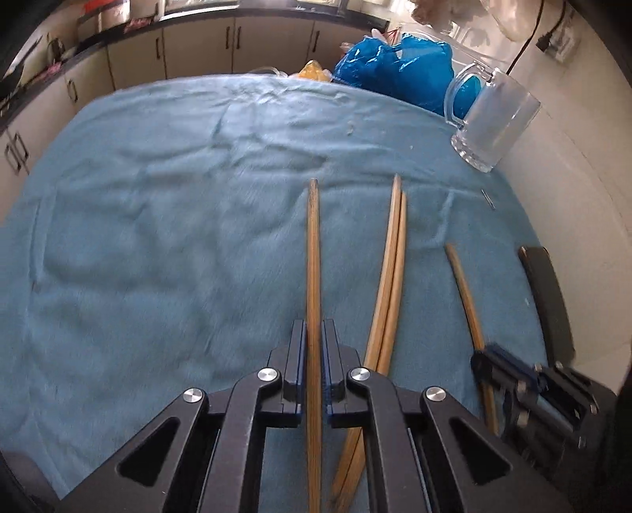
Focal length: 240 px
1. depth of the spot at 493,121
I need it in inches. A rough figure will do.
8 inches.
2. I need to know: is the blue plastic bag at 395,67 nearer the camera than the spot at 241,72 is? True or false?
True.
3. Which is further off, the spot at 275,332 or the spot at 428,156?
The spot at 428,156.
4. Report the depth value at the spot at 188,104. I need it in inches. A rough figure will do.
8 inches.
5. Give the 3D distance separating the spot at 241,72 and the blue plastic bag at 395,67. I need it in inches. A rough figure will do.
36 inches.
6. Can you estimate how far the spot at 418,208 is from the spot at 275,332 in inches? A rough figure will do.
6 inches.
